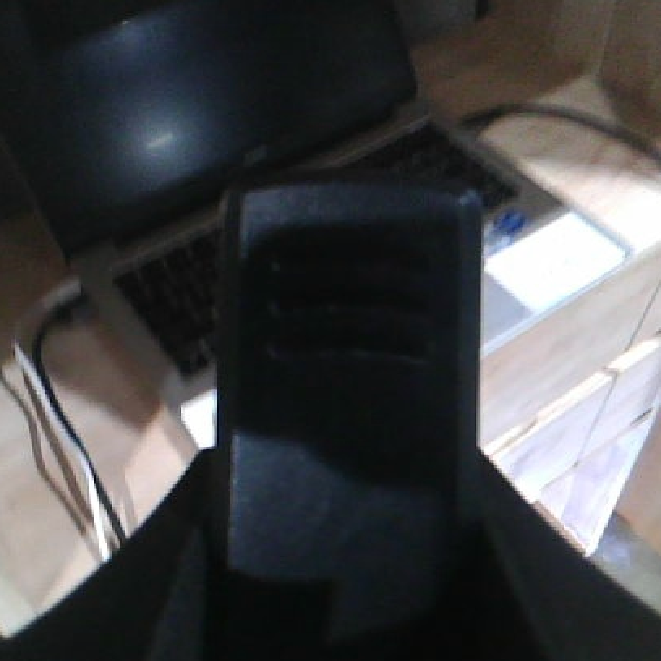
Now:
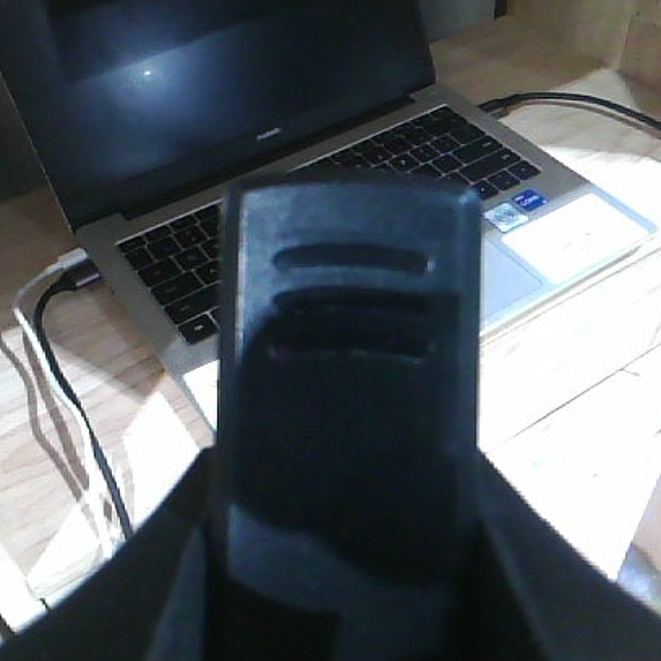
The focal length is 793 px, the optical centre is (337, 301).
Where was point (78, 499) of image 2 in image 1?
[83, 535]
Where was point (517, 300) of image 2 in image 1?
[499, 330]
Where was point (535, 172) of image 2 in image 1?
[515, 193]
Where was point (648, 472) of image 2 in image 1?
[627, 454]
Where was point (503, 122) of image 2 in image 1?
[484, 138]
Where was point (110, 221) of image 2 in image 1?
[103, 247]
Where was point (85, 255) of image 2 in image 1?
[78, 283]
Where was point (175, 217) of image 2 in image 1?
[167, 241]
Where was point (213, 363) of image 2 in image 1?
[208, 393]
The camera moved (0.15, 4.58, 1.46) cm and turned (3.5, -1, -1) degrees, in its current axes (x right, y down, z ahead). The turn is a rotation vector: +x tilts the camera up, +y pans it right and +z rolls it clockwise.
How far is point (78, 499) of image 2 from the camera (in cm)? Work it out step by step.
Same point in image 1: (83, 535)
Lens distortion: small
With the camera's turn undone = (83, 535) rotated by (-3.5, 1, 1) degrees = (89, 583)
Disparity in y = 583 - 499 = 84 px
Pixels from centre = 583 - 301 = 282 px
Depth = (focal length * move down - pixels from centre * move ahead) / disparity = (793 * 4.58 - 282 * 1.46) / 84 = (3631.94 - 411.72) / 84 = 3220.22 / 84 = 38.3 cm
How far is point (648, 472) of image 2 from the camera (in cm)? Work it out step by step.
Same point in image 1: (627, 454)
Lens distortion: small
With the camera's turn undone = (627, 454) rotated by (-3.5, 1, 1) degrees = (644, 511)
Disparity in y = 511 - 472 = 39 px
Pixels from centre = 511 - 301 = 210 px
Depth = (focal length * move down - pixels from centre * move ahead) / disparity = (793 * 4.58 - 210 * 1.46) / 39 = (3631.94 - 306.6) / 39 = 3325.34 / 39 = 85.3 cm
